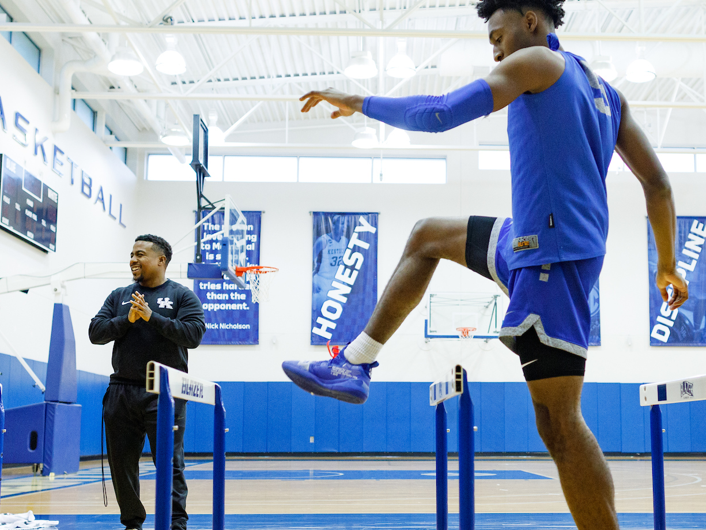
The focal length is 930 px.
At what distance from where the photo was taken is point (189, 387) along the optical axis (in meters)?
2.34

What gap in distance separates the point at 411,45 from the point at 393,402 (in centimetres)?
664

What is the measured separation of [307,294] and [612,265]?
5946mm

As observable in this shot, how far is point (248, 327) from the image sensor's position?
17.9 metres

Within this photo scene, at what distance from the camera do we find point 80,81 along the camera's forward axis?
593 inches

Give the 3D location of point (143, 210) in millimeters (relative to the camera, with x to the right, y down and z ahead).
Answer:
(-4115, -1071, 18652)

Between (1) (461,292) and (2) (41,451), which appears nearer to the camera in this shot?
(2) (41,451)

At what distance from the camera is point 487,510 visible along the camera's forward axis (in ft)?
21.3

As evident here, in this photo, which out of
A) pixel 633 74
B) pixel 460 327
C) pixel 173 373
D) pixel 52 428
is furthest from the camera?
pixel 460 327

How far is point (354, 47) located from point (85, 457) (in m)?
8.01

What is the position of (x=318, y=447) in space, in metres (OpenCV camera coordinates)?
(-0.62, 3.36, 17.23)

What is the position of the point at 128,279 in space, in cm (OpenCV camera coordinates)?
(-333, 22, 1406)

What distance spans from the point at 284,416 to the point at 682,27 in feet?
31.8

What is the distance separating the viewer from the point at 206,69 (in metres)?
15.6

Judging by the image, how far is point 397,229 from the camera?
18.1m

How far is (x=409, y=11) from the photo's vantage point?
1057 cm

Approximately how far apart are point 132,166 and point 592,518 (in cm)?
1726

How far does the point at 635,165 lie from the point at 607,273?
15699mm

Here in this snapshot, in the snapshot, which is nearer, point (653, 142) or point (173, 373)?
point (173, 373)

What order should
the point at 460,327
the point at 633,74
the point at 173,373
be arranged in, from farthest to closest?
the point at 460,327 → the point at 633,74 → the point at 173,373

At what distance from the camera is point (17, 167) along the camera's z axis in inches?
485

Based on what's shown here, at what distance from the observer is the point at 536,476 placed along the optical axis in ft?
36.0

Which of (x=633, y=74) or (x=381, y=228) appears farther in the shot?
(x=381, y=228)
